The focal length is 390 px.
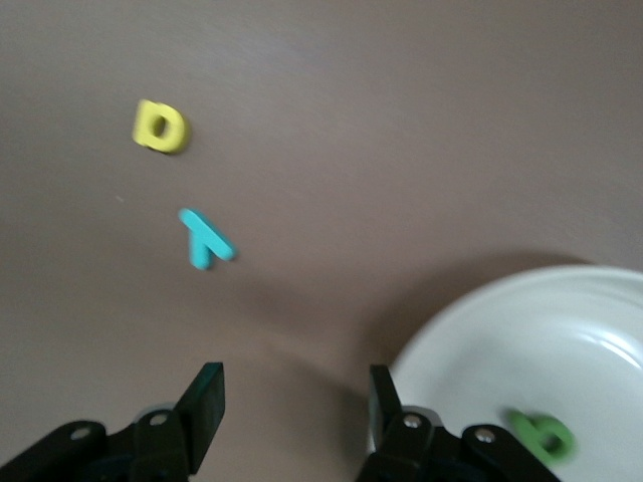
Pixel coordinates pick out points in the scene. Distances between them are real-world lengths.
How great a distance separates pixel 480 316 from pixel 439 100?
0.372 ft

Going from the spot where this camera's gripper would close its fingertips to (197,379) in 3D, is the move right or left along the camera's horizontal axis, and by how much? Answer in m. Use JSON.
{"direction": "left", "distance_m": 0.035}

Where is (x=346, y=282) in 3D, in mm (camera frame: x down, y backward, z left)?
(22, -217, -12)

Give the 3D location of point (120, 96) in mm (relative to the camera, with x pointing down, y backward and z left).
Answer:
(-82, -217, 115)

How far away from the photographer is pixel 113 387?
0.24 metres

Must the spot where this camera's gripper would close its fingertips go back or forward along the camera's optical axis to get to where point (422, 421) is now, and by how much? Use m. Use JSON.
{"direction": "back", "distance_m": 0.051}

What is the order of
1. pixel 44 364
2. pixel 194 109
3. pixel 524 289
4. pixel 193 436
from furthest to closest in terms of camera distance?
pixel 44 364 > pixel 194 109 > pixel 524 289 > pixel 193 436

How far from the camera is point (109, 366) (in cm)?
23.8

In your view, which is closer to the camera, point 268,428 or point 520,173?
point 520,173

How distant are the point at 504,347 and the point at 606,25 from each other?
0.554 feet

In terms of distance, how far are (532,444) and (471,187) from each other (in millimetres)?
142

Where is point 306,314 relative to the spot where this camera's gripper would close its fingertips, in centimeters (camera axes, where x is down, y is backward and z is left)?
(-1.9, -5.7, -0.1)

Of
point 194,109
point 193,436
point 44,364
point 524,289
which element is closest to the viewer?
point 193,436

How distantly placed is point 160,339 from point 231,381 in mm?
49

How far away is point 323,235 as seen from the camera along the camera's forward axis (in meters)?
0.21

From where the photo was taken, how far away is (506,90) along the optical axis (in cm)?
19.7

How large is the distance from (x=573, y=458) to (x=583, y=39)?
218 mm

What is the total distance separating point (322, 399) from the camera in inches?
8.89

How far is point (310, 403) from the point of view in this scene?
22.7cm

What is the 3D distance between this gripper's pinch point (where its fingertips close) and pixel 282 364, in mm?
64

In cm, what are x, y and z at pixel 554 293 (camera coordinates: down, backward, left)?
(2.6, -19.5, -11.6)

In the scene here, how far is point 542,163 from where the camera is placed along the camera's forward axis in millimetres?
199

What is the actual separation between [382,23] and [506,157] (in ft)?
0.31

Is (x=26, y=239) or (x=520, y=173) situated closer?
(x=520, y=173)

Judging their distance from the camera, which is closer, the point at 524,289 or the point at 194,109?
the point at 524,289

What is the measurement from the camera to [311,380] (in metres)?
0.23

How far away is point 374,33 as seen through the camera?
20.0 cm
